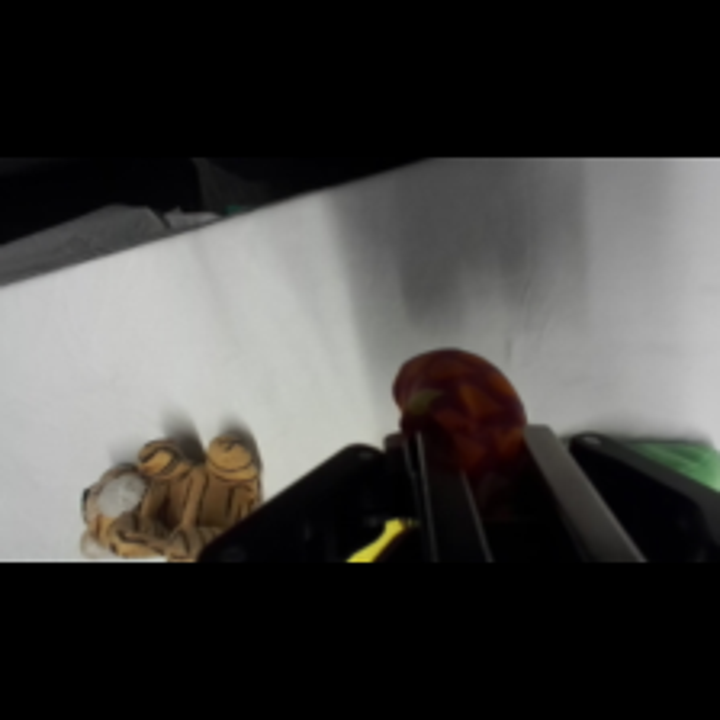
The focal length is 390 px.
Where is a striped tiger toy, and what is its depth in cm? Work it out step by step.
Location: (171, 506)
Edge pixels: (85, 499), (258, 499)
Apparent span = 258 - 85 = 173 px
Real span ≈ 12.0 cm
Depth = focal length × real span / apparent span = 390 × 12.0 / 173 = 27.1 cm
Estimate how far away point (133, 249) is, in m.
0.261
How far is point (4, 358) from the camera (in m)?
0.305
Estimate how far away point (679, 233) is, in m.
0.205
